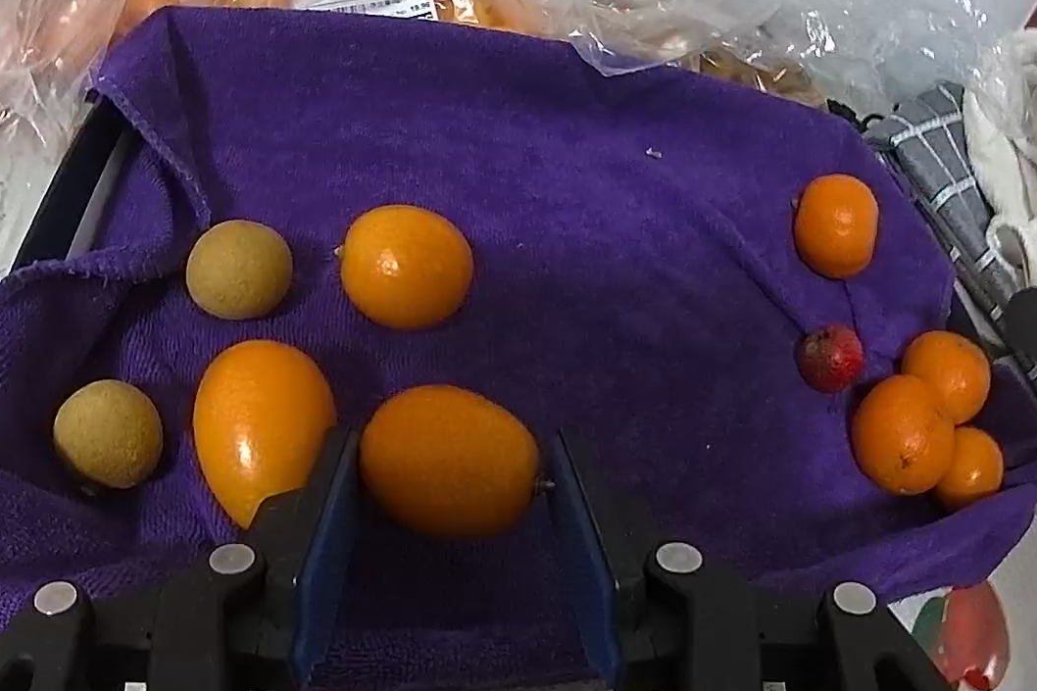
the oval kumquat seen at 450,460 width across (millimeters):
34
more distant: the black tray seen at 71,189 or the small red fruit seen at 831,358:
small red fruit
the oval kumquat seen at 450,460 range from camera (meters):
0.11
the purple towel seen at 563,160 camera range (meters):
0.23
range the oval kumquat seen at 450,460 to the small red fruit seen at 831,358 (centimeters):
14
